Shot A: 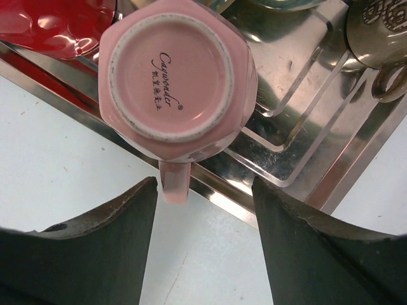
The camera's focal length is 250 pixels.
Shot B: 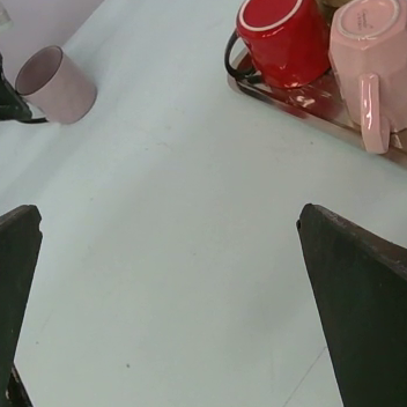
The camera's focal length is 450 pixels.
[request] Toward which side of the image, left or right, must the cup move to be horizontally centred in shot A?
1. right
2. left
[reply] 2
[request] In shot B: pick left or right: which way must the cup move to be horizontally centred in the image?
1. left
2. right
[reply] 1
